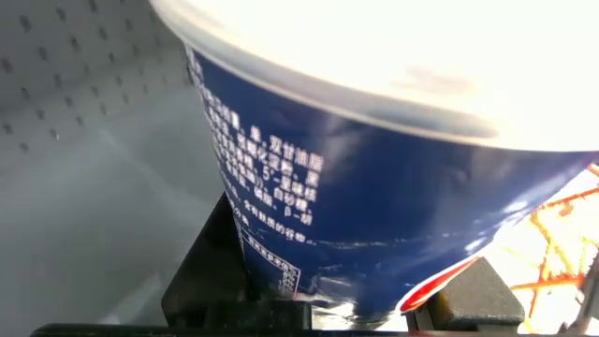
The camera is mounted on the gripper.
the surface at column 55, row 227 vs the surface at column 71, row 113, which is further away
Answer:
The surface at column 71, row 113.
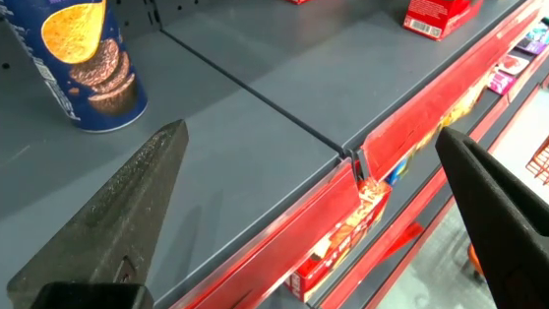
the surface at column 1, row 193 vs the surface at column 399, row 55, which is further away
Answer:
The surface at column 399, row 55.
